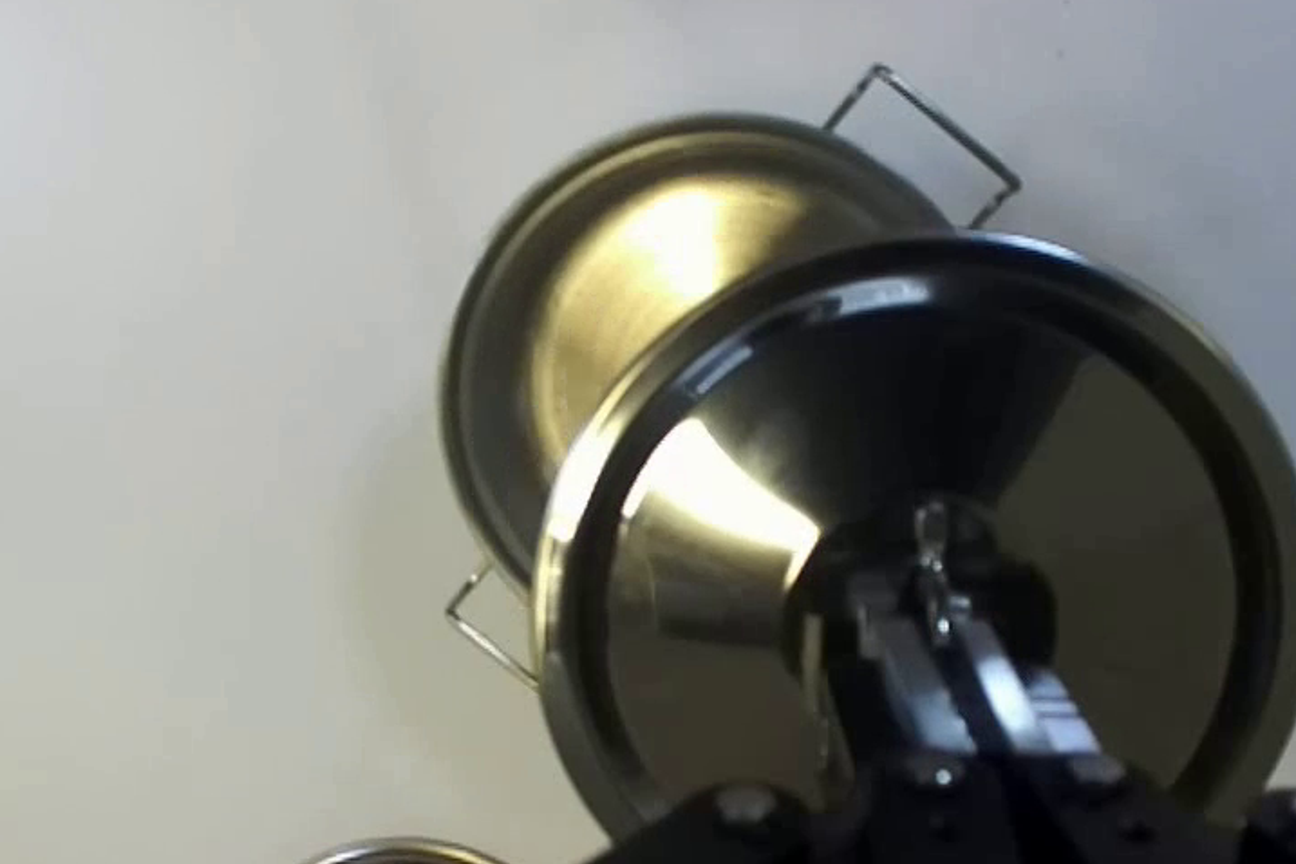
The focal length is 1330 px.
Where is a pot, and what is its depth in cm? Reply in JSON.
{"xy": [610, 279], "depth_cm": 22.5}
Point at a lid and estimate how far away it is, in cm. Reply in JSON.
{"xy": [1137, 552], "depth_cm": 18.2}
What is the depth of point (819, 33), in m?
0.248
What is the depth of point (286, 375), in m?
0.277
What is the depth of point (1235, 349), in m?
0.253
